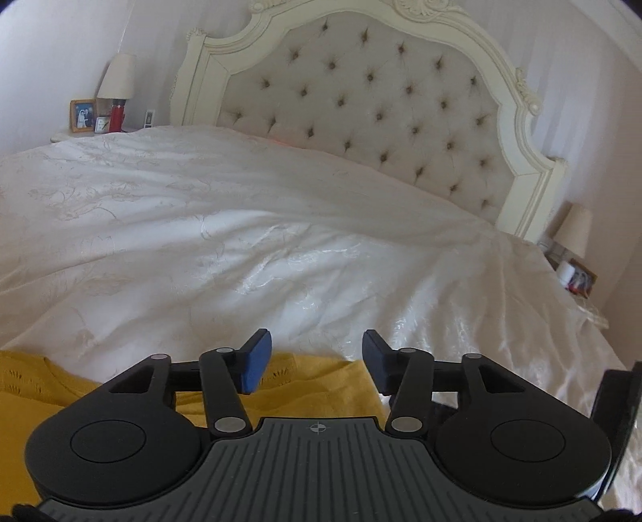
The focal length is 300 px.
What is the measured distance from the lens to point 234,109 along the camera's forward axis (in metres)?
1.087

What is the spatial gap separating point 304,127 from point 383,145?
0.320m

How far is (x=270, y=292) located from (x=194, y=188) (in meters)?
0.308

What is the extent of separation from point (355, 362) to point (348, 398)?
4.8cm

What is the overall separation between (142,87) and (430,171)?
145.0 centimetres

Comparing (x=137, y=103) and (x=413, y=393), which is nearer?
(x=413, y=393)

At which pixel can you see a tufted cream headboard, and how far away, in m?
(381, 100), 0.997 m

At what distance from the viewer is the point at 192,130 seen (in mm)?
869

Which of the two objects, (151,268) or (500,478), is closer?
(500,478)

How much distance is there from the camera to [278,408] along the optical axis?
0.764 feet

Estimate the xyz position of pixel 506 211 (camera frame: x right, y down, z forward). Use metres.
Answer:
(0.819, -0.238, 1.087)

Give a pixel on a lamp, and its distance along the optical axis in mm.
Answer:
[116,80], 948 mm

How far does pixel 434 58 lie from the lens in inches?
34.48

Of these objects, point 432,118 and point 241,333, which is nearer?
point 241,333

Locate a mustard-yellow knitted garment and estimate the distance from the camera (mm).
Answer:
(313, 388), 264 mm

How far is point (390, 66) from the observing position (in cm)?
92.6

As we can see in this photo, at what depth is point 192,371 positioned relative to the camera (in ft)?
0.286

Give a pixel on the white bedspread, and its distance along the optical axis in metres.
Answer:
(281, 249), 0.441 metres

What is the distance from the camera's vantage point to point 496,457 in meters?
0.044

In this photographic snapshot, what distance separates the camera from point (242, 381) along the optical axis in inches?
3.94

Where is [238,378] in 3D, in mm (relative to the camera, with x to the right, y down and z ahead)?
(-29, 41, 101)
